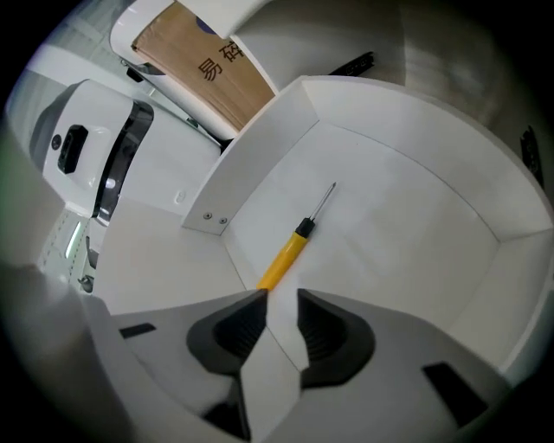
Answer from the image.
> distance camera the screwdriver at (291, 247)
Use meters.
Looks like 0.147 m.
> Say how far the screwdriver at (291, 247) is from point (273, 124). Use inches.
Around 6.7 in, point to point.
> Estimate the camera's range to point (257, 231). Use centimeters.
Somewhere near 19.5 cm.
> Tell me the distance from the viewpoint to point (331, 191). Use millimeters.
It's roughly 141 mm from the lens.
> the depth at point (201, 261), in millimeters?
It's about 171 mm away.
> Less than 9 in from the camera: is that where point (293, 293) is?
Yes.
